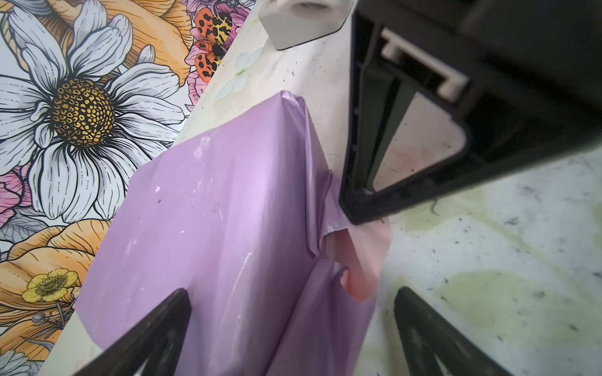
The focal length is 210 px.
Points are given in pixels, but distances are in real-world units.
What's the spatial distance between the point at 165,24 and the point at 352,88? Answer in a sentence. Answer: A string stretched from the point at 165,24 to the point at 352,88 would measure 49.5 cm.
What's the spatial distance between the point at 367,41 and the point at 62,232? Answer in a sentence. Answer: A string stretched from the point at 367,41 to the point at 62,232 would measure 53.9 cm.
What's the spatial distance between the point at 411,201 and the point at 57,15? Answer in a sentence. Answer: A string stretched from the point at 411,201 to the point at 57,15 would measure 52.1 cm.
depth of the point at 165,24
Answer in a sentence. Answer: The image puts the point at 165,24 at a depth of 41.0 cm.
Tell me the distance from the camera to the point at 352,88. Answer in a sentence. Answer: Measured from the camera, the point at 352,88 is 7.9 cm away.
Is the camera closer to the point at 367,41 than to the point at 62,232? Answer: Yes.
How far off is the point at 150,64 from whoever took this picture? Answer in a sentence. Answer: The camera sees the point at 150,64 at a depth of 40.6 cm.
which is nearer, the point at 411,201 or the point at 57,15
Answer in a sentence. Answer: Measured from the camera, the closer of the point at 411,201 and the point at 57,15 is the point at 411,201.
